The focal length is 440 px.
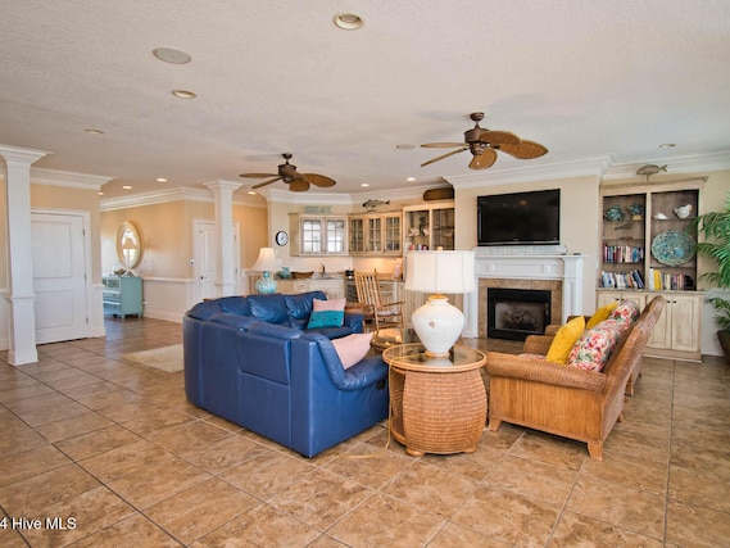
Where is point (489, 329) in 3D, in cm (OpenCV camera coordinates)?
(192, 85, 674)

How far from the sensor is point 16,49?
2725 mm

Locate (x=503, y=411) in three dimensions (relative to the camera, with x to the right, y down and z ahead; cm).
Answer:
(104, 103, 327)

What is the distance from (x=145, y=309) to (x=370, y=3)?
8.90 m

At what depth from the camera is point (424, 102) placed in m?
3.59

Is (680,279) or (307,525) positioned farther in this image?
(680,279)

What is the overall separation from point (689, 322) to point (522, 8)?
4.86 metres

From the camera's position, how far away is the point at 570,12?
2290mm

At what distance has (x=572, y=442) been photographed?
310cm

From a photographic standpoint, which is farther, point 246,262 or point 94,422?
point 246,262

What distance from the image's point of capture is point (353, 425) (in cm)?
311

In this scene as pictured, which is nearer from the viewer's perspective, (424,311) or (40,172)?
(424,311)

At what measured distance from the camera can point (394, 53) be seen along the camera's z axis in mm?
2752

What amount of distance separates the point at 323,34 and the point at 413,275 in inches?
61.7

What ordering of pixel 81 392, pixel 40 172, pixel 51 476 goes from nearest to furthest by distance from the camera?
1. pixel 51 476
2. pixel 81 392
3. pixel 40 172

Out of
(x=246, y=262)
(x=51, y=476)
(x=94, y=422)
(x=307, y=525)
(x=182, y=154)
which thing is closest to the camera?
(x=307, y=525)

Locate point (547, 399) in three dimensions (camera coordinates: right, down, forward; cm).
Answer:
(127, 88, 304)

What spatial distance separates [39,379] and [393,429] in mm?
4035

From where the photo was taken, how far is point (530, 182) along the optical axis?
6.27m

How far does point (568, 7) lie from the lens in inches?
88.3

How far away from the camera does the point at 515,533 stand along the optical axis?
6.88 ft

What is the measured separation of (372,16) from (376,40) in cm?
27

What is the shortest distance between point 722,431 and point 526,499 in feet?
6.50
